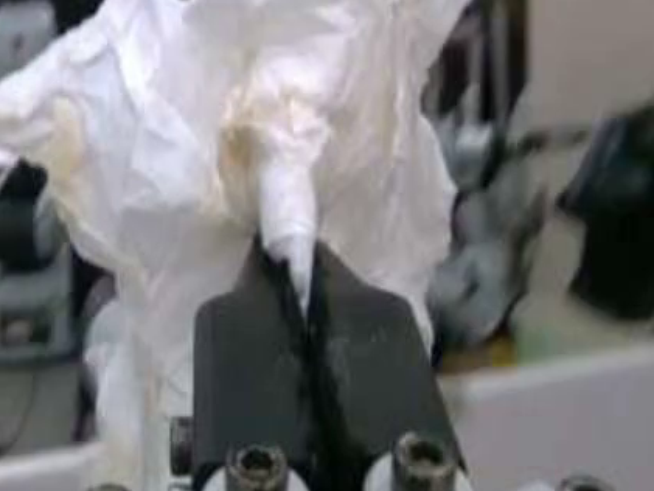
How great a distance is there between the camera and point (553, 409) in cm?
75.0

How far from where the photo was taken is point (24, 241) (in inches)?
86.92

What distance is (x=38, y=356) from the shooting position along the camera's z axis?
2.281 meters

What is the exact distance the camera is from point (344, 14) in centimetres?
15.8

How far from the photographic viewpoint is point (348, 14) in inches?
6.24

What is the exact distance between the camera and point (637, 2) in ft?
5.569

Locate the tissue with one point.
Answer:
[250,111]
